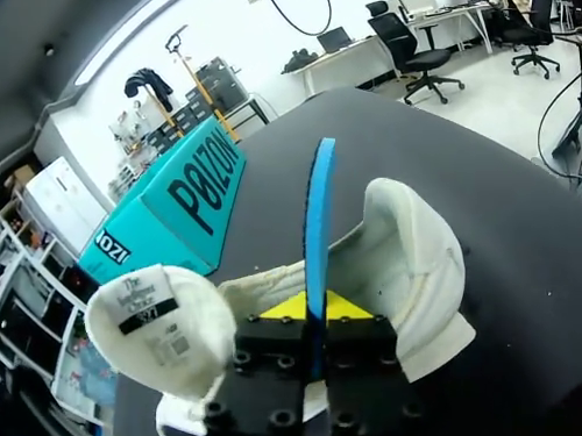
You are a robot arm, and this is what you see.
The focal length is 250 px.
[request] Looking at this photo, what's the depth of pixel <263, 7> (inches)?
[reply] about 80.5 inches
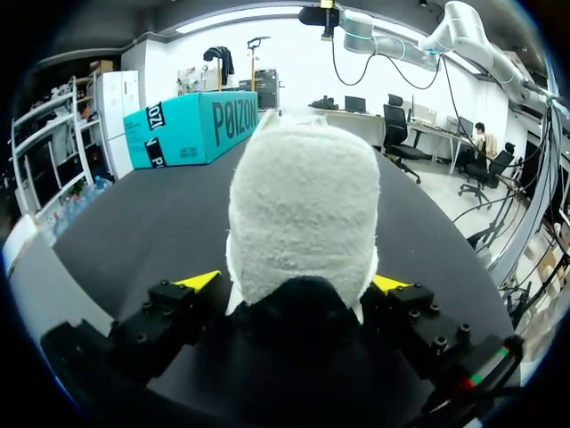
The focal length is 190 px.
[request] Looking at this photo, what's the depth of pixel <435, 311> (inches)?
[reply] about 2.0 inches
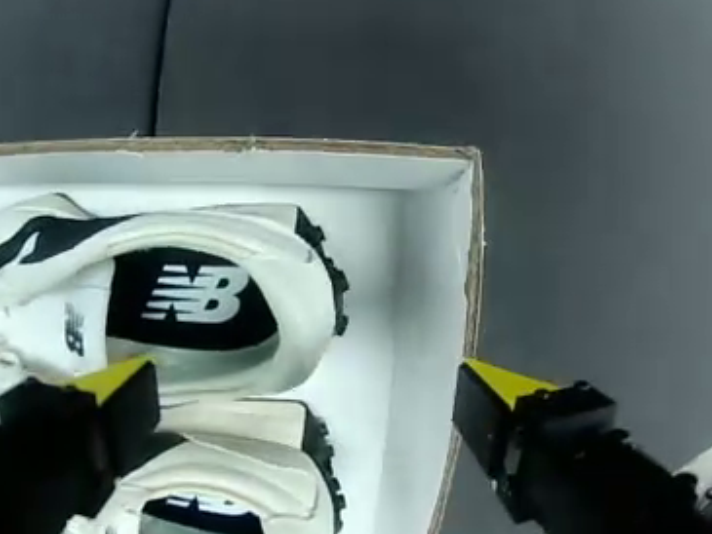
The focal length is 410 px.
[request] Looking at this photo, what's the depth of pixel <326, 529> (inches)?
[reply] about 7.3 inches
